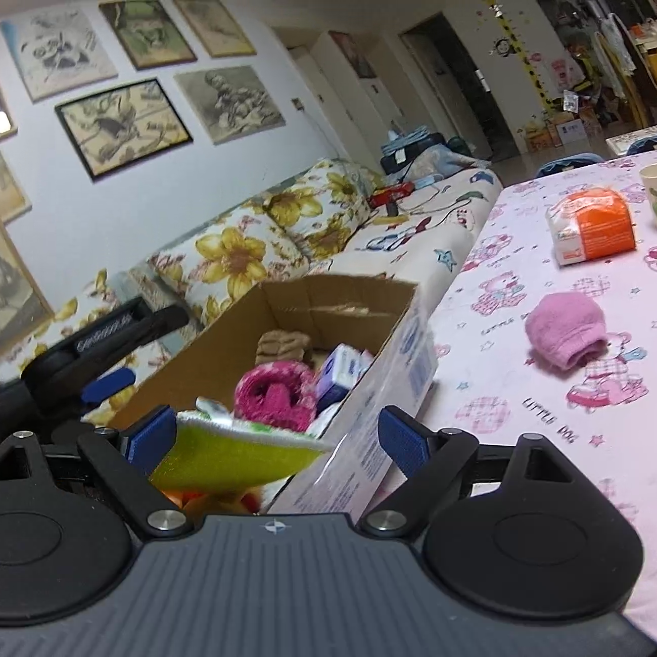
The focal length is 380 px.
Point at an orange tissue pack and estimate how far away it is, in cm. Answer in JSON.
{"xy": [590, 224], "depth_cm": 32.4}
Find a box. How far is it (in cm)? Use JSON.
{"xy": [379, 316], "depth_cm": 35.0}
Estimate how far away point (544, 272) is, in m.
0.395
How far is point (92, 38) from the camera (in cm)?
117.1
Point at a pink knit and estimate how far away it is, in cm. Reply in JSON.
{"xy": [565, 327], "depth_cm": 25.2}
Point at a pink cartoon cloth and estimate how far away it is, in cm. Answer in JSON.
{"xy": [275, 393], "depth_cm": 27.8}
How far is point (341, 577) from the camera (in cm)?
4.3
